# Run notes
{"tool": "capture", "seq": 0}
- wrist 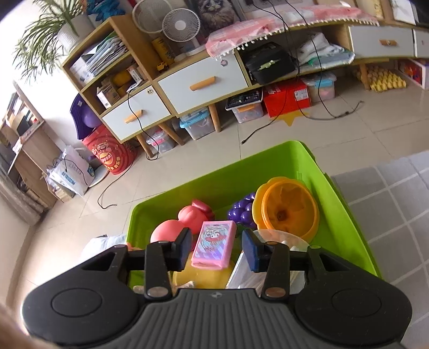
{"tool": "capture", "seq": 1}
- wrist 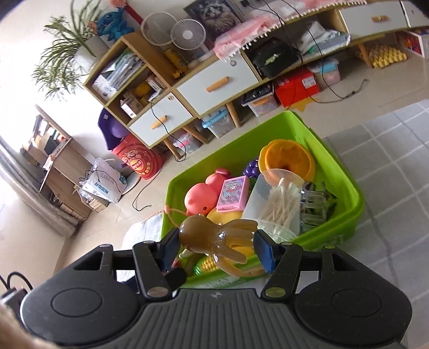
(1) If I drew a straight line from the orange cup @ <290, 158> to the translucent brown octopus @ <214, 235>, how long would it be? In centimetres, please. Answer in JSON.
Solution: {"result_cm": 19.1}
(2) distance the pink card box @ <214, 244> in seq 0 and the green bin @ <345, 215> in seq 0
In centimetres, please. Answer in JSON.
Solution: {"result_cm": 12.9}
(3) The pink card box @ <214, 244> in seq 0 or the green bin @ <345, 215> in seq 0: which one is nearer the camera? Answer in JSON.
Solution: {"result": "green bin"}
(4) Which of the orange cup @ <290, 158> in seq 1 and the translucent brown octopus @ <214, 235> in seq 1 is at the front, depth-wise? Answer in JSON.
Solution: {"result": "translucent brown octopus"}
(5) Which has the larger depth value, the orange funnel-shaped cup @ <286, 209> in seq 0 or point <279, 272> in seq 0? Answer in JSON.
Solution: {"result": "orange funnel-shaped cup @ <286, 209> in seq 0"}
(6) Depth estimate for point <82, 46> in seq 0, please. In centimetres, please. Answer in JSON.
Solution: {"result_cm": 59.7}
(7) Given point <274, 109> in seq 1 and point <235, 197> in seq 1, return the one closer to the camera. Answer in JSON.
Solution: {"result": "point <235, 197> in seq 1"}
